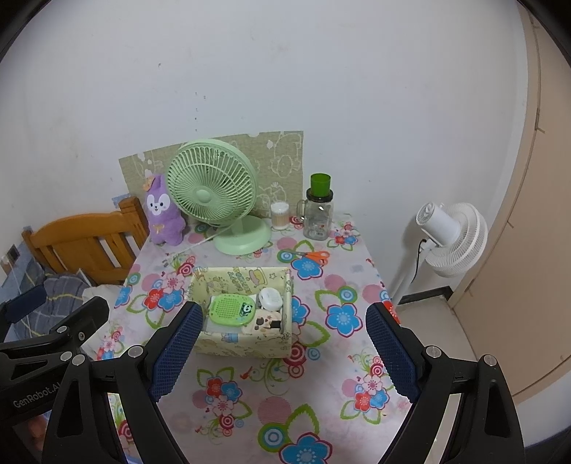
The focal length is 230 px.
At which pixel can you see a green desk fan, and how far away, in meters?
[212, 183], 0.433 meters

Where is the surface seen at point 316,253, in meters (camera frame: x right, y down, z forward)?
(0.085, 0.058, 0.612)

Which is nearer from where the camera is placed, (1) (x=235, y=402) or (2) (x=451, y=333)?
(1) (x=235, y=402)

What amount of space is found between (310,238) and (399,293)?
1.792 feet

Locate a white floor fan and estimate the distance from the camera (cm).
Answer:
[449,241], 63.4 cm

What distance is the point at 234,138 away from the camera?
596 millimetres

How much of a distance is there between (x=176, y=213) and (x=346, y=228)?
0.53 meters

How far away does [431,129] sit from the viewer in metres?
0.60

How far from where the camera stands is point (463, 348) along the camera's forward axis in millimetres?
937

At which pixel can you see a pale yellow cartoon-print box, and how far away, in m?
(245, 346), 0.341 m

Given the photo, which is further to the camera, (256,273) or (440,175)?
(440,175)

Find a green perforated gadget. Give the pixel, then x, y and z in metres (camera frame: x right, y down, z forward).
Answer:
(232,310), at (-0.104, 0.152, 0.413)

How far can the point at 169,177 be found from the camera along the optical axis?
451 mm

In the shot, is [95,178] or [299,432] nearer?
[299,432]

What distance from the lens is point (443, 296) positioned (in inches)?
49.50

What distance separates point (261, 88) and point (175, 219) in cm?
45.8

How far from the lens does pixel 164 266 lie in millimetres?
583

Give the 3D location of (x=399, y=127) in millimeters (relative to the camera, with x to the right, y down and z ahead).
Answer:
(368, -342, 602)

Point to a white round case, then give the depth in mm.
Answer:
(270, 298), 431 mm

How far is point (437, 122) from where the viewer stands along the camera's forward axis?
0.58m

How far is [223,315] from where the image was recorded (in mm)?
402

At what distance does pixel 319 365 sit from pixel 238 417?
181mm
